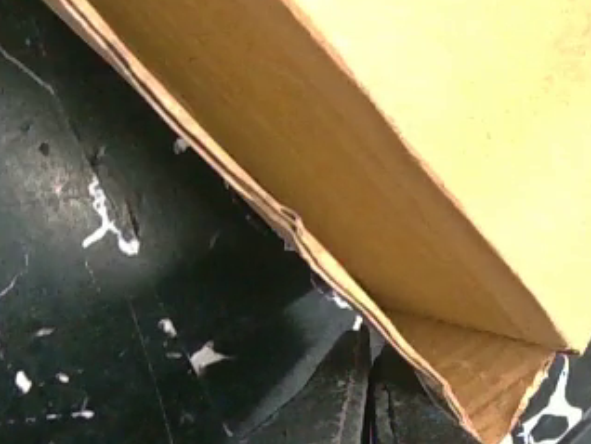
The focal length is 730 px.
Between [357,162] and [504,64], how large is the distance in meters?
0.024

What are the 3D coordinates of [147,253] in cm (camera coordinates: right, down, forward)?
(-2.7, 0.6, 13.9)

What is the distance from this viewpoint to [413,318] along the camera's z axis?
13.3 centimetres

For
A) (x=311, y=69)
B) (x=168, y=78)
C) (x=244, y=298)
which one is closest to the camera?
(x=311, y=69)

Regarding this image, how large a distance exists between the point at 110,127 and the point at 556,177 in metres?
0.076

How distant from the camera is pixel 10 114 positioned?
0.123 m

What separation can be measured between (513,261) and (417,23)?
0.036 meters

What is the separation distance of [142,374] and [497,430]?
0.227 feet

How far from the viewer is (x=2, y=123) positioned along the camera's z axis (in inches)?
4.82

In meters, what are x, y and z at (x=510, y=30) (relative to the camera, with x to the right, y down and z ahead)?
(0.030, -0.026, 0.099)

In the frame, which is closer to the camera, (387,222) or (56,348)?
(387,222)

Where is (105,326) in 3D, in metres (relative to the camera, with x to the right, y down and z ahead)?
(-0.034, 0.019, 0.137)

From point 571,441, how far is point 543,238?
14.9 cm

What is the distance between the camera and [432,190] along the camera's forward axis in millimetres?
95

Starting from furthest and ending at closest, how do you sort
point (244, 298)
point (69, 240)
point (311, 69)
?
1. point (244, 298)
2. point (69, 240)
3. point (311, 69)

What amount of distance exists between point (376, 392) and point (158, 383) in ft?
0.161

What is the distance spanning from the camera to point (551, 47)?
10.4cm

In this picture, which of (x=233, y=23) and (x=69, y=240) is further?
(x=69, y=240)

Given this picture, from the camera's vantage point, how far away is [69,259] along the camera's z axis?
13.2 centimetres

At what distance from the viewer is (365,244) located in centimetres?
11.9

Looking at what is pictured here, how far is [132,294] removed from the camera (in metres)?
0.139

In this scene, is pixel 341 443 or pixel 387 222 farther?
pixel 387 222

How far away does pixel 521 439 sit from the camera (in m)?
0.209
